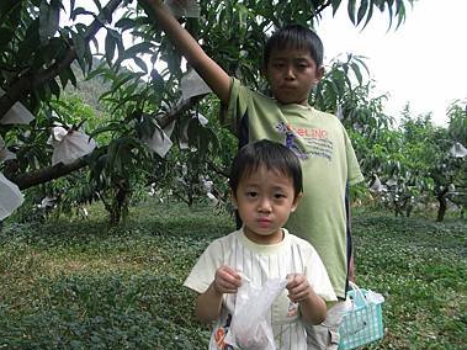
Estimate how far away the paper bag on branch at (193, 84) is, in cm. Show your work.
Endpoints: (190, 68), (210, 92)
Physical size ~ 9.0 cm
Size in the image = sqrt((210 - 190)**2 + (92 - 68)**2) = 31 px
Focal length ~ 560 px
Distance = focal length * physical size / size in the image = 560 * 9.0 / 31 = 162.6 cm
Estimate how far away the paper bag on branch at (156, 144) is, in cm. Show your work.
Endpoints: (147, 138), (165, 155)
Physical size ~ 8.5 cm
Size in the image = sqrt((165 - 147)**2 + (155 - 138)**2) = 25 px
Distance = focal length * physical size / size in the image = 560 * 8.5 / 25 = 190.4 cm
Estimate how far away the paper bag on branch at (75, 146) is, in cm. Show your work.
Endpoints: (51, 143), (96, 143)
Physical size ~ 15.8 cm
Size in the image = 96 - 51 = 45 px
Distance = focal length * physical size / size in the image = 560 * 15.8 / 45 = 196.6 cm
